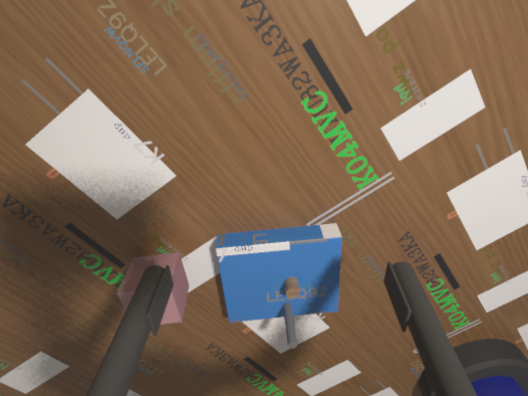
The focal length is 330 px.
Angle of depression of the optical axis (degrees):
59°
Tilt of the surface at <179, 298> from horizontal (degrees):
89°
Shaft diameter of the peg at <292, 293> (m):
0.008 m
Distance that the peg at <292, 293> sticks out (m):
0.008 m
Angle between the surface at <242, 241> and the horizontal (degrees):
88°
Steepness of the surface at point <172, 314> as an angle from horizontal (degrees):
1°
